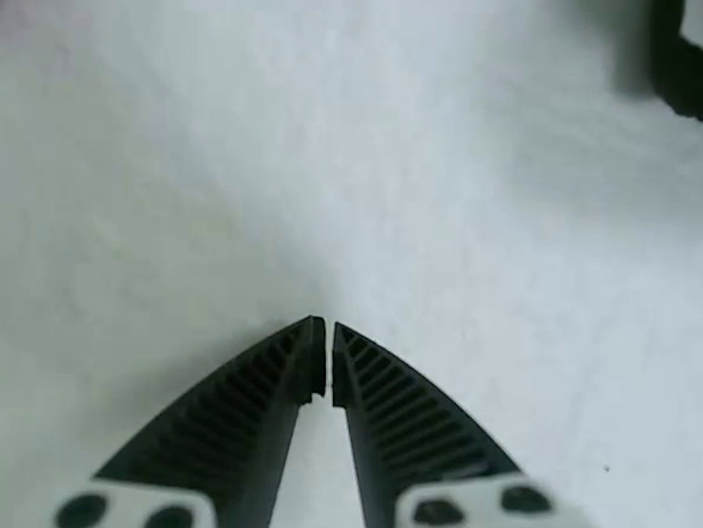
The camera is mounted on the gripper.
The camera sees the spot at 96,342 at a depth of 12.2 cm.
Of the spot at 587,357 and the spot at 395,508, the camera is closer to the spot at 395,508.
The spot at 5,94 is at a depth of 11.7 cm.
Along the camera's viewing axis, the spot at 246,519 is 8.3 cm out.
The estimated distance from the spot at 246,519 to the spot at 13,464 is 7.1 cm.
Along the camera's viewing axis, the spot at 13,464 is 12.1 cm out.
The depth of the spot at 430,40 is 13.0 cm.
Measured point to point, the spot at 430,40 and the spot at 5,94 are 9.7 cm apart.
